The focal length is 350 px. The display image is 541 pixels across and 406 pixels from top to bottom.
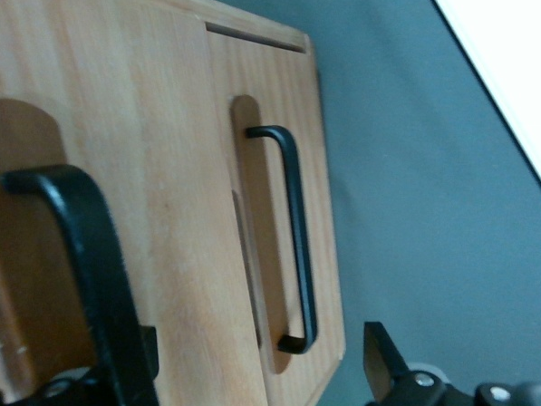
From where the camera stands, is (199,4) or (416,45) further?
(416,45)

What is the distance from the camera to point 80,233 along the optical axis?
87mm

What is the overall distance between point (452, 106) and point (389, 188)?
0.287 feet

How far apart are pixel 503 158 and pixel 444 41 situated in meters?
0.104

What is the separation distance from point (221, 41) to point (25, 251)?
0.163m

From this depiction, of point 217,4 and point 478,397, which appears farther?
point 217,4

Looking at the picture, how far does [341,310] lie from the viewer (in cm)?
38.5

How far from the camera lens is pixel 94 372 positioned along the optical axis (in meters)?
0.100

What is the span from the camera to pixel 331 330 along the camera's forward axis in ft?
1.188

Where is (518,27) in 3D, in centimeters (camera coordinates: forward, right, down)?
(24.7, 17.9, -12.6)

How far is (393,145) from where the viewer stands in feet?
1.036

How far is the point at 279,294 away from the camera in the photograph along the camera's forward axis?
26.7 cm

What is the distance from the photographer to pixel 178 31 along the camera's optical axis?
0.190m

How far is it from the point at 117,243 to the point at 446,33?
0.290 metres

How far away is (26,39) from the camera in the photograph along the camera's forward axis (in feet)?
0.421

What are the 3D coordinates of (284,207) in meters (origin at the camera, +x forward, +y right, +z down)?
(0.275, 0.012, 0.004)

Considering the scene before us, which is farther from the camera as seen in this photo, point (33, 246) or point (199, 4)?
point (199, 4)

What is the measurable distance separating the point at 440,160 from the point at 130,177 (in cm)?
25.2

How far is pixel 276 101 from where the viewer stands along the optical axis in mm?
272

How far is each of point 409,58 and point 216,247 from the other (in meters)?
0.226

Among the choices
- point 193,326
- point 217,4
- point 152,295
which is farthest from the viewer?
point 217,4

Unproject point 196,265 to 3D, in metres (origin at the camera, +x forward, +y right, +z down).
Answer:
(0.196, -0.041, 0.035)

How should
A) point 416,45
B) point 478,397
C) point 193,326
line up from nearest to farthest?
point 478,397 → point 193,326 → point 416,45
